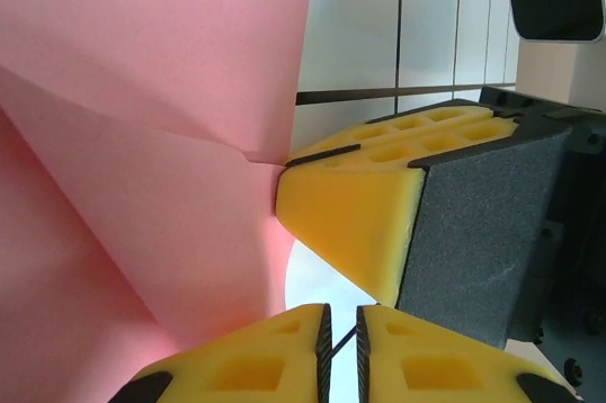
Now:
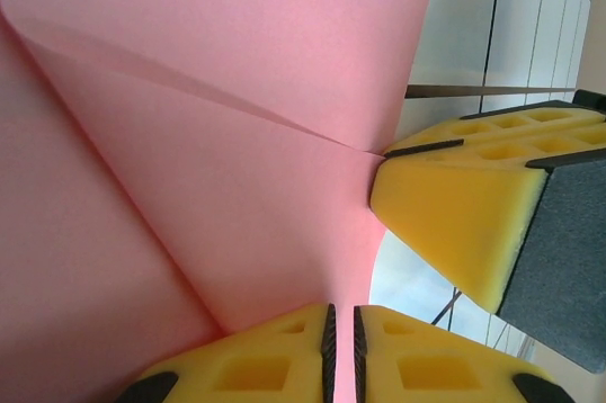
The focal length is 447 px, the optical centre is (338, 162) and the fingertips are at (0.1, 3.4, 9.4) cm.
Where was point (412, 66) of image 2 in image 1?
[299, 76]
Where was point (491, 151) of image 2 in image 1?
[384, 153]
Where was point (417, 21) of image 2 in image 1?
[296, 31]
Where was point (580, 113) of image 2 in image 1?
[473, 110]
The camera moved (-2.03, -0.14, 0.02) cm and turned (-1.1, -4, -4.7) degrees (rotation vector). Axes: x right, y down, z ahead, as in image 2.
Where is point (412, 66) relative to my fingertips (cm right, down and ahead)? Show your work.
Same point in image 1: (299, 76)
Lens distortion: small
Without the rotation = (299, 76) rotated by (1.1, 4, 4.7) degrees = (338, 66)
Parallax in x = 338 - 412 = -74 px
Pixels from centre = 338 - 338 = 0 px
Depth = (focal length * move right - pixels from centre * move ahead) / parallax = (447 * (-2.03) - 0 * 0.02) / (-74) = (-907.41 - 0) / (-74) = -907.41 / (-74) = 12.3 cm
Right of the camera = (x - centre x) * depth / focal length = (412 - 338) * 12.3 / 447 = 2.0 cm
Down from the camera = (y - centre y) * depth / focal length = (66 - 162) * 12.3 / 447 = -2.6 cm
From the fingertips = (right, down, depth) - fingertips = (2.0, -2.6, 12.3) - (0.1, 3.4, 9.4) = (1.9, -6.0, 2.9) cm
Between the fingers? no
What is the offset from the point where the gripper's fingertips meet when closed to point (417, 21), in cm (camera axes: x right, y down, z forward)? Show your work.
Same point in image 1: (296, 31)
Lens distortion: small
Without the rotation = (296, 31) rotated by (1.1, 4, 4.7) degrees = (338, 20)
Parallax in x = 338 - 417 = -79 px
Pixels from centre = 338 - 338 = 0 px
Depth = (focal length * move right - pixels from centre * move ahead) / parallax = (447 * (-2.03) - 0 * 0.02) / (-79) = (-907.41 - 0) / (-79) = -907.41 / (-79) = 11.5 cm
Right of the camera = (x - centre x) * depth / focal length = (417 - 338) * 11.5 / 447 = 2.0 cm
Down from the camera = (y - centre y) * depth / focal length = (21 - 162) * 11.5 / 447 = -3.6 cm
From the fingertips = (right, down, depth) - fingertips = (2.0, -3.6, 11.5) - (0.1, 3.4, 9.4) = (1.9, -7.0, 2.1) cm
Between the fingers? no
